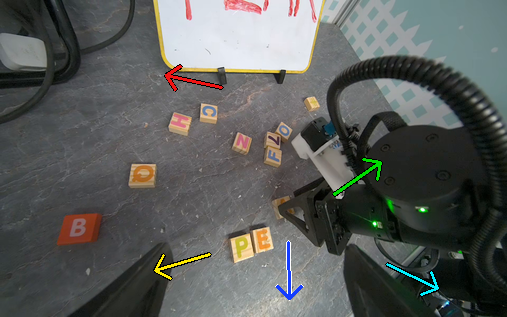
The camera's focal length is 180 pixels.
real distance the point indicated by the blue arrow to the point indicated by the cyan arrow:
305 mm
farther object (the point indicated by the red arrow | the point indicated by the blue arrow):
the point indicated by the red arrow
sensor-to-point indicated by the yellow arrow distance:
83 mm
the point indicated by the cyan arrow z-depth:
335 mm
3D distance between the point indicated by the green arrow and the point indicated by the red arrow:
365 mm
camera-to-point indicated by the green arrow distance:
137 mm
